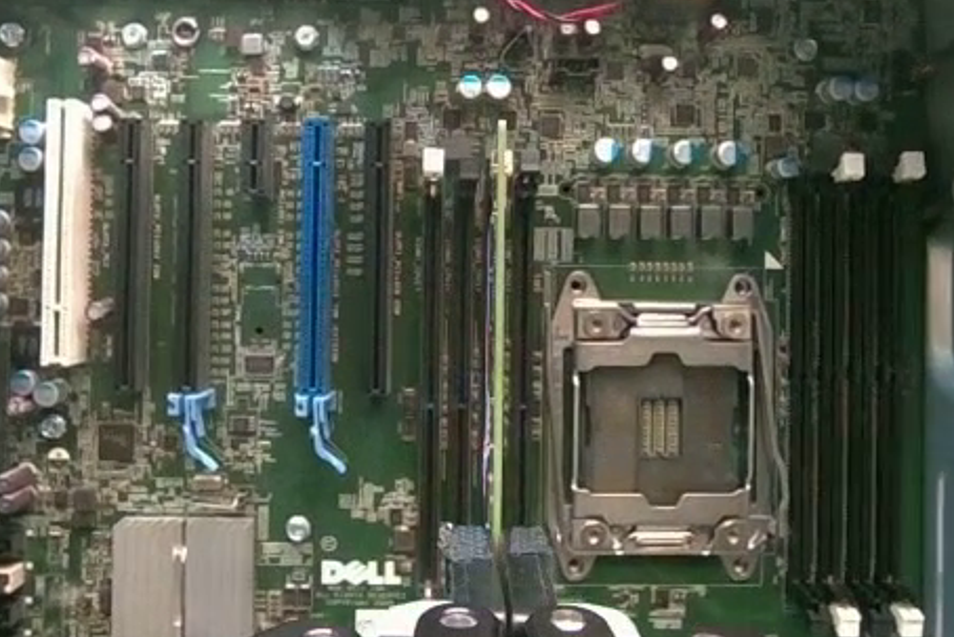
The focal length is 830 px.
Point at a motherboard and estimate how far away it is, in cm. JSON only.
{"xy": [368, 278], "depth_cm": 27.5}
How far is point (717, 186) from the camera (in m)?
0.281
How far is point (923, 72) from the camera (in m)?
0.271
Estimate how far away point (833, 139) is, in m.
0.281
